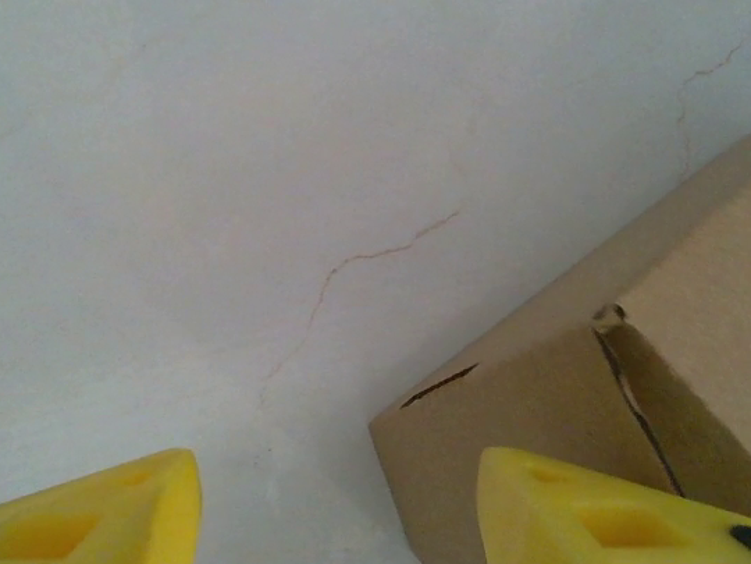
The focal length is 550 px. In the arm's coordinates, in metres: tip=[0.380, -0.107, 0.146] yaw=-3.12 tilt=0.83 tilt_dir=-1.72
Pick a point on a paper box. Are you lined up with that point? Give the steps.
Paper box: pixel (540, 412)
Spot straight below the gripper: (282, 480)
Gap right in the picture ≈ 0.041 m
Gap up in the picture ≈ 0.011 m
Picture right, in the arm's axes = (cos(yaw), sin(yaw)) = (cos(-3.12), sin(-3.12)) = (-1.000, -0.022)
Picture up, in the arm's axes = (-sin(yaw), cos(yaw)) = (0.022, -1.000)
Move = gap right × picture right + gap up × picture up = 0.041 × (-1.000, -0.022) + 0.011 × (0.022, -1.000) = (-0.041, -0.012) m
Goal = tip + move = (0.380, -0.107) + (-0.041, -0.012) = (0.339, -0.119) m
Distance to move = √((-0.041)² + (-0.012)²) = 0.043 m
Lined up (within 0.02 m)? 0.043 ≥ 0.02, so no
